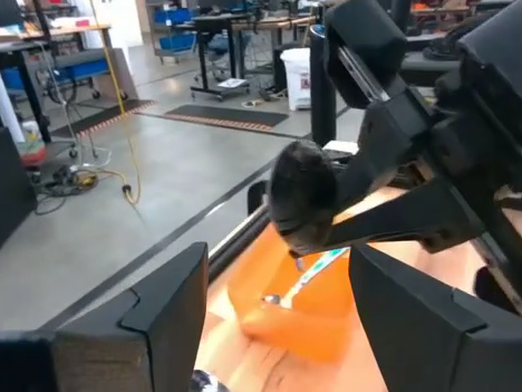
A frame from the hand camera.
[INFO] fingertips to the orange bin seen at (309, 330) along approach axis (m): 0.173
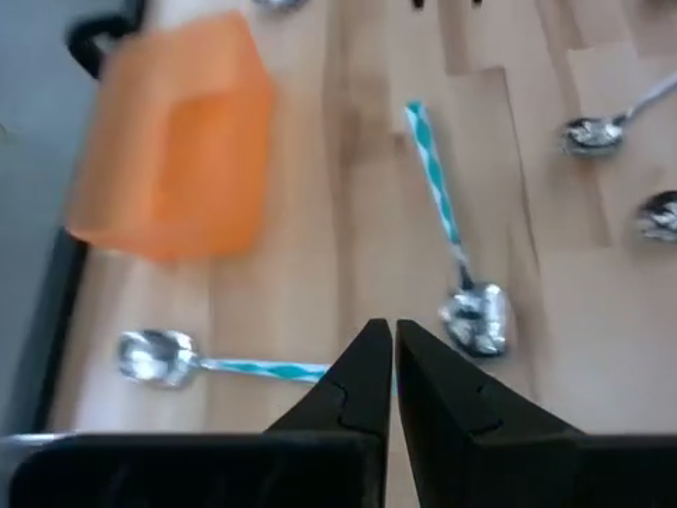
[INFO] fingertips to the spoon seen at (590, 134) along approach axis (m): 0.200
